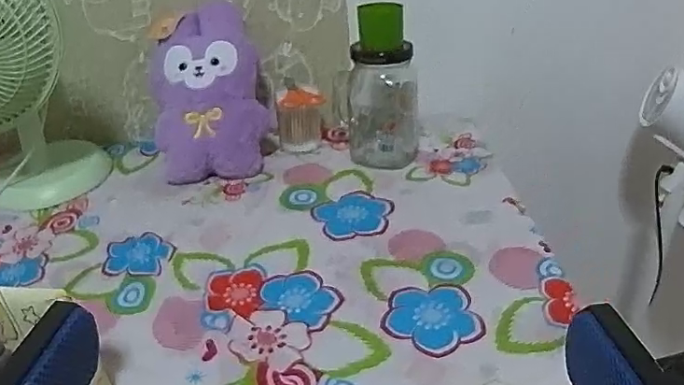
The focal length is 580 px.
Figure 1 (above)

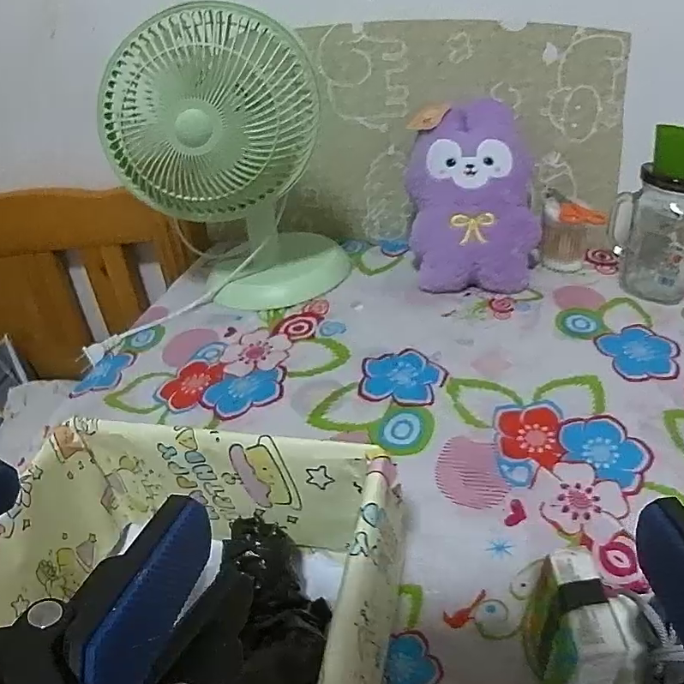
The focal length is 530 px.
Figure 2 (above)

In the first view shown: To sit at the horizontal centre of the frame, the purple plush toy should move right.
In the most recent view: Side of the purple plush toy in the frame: right.
